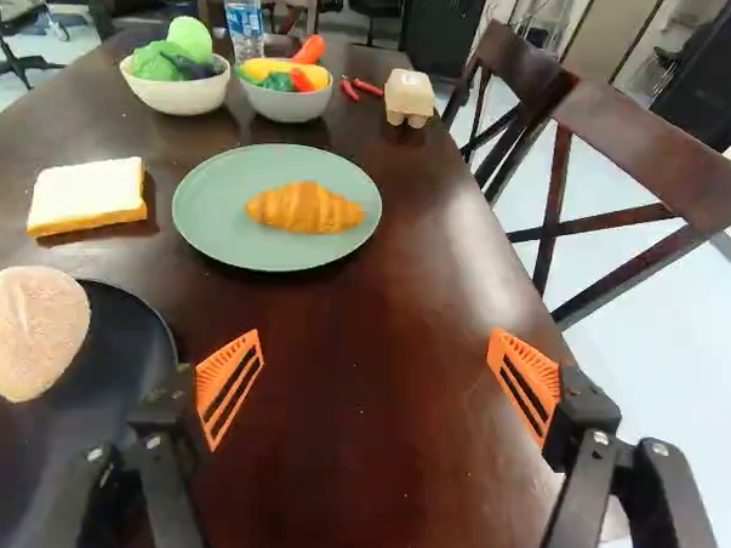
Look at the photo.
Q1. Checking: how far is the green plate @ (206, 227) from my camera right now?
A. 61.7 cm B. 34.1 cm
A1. B. 34.1 cm

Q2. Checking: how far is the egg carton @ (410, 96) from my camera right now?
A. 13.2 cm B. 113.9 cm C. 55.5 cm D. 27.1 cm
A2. C. 55.5 cm

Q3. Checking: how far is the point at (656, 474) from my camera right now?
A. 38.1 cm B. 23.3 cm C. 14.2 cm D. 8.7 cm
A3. D. 8.7 cm

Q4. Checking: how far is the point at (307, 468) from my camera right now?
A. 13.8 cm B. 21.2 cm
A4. B. 21.2 cm

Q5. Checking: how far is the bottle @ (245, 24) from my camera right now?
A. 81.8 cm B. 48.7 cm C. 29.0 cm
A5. B. 48.7 cm

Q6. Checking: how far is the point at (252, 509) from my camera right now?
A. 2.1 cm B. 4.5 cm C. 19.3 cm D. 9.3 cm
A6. C. 19.3 cm

